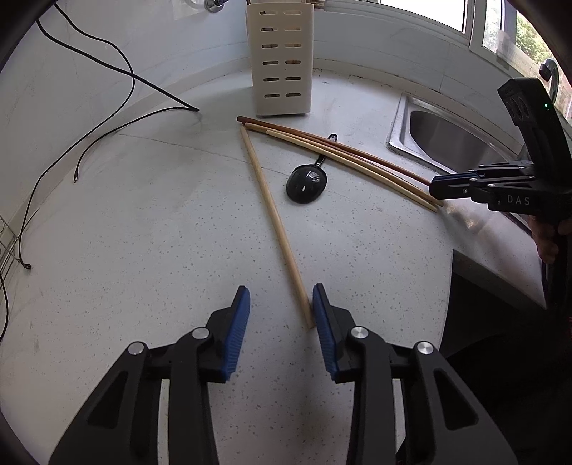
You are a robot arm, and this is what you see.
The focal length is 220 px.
> the black spoon at (306, 181), width
Options: 22 millimetres | 36 millimetres | 14 millimetres
36 millimetres
> Range to the cream slotted utensil holder at (282, 61)?
Options: 126 millimetres | 79 millimetres | 200 millimetres
200 millimetres
> How distant is the black spoon at (306, 181) from the single pale chopstick at (272, 211)?
Options: 37 millimetres | 71 millimetres
37 millimetres
> Report the depth value at the black spoon at (306, 181).
Options: 351 millimetres | 40 millimetres | 82 millimetres | 170 millimetres
170 millimetres
